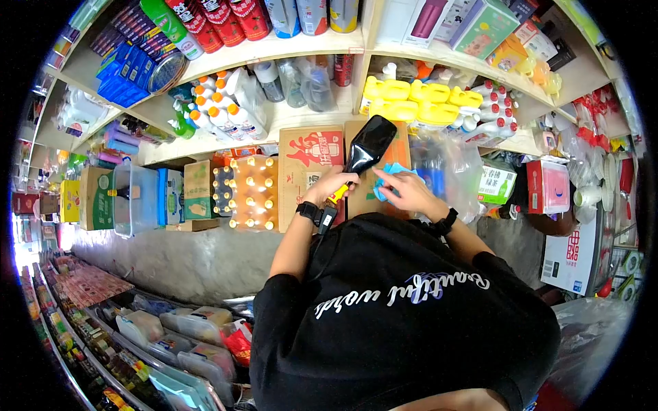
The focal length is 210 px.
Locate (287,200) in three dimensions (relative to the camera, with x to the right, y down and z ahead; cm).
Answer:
(-12.3, -1.4, 57.8)

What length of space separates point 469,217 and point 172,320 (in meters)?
1.679

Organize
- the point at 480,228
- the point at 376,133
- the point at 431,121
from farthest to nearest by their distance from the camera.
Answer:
the point at 480,228 > the point at 431,121 > the point at 376,133

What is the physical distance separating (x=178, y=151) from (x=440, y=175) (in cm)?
108.6

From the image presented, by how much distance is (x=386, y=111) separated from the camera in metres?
0.555

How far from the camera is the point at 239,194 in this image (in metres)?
0.738

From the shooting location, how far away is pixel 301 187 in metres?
0.576

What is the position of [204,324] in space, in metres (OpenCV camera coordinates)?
(-0.774, 0.727, 0.958)

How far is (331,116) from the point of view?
74.3cm

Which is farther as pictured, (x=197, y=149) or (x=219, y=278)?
(x=219, y=278)

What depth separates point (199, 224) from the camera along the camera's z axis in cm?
109.8

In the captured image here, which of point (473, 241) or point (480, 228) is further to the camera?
point (480, 228)

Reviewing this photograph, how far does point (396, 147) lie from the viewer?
0.570 meters

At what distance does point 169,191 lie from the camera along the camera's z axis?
2.951 feet

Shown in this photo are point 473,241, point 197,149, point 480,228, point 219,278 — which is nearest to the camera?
point 473,241

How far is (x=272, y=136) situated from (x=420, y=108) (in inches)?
21.00

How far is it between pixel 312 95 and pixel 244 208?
476mm

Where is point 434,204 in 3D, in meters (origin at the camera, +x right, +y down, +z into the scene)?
(0.226, -0.002, 0.426)

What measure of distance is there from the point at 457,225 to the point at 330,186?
1.015 feet

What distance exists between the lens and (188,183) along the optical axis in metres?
0.892

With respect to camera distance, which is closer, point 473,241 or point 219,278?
point 473,241

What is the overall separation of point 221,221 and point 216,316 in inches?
26.34

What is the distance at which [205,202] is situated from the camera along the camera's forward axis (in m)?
0.906
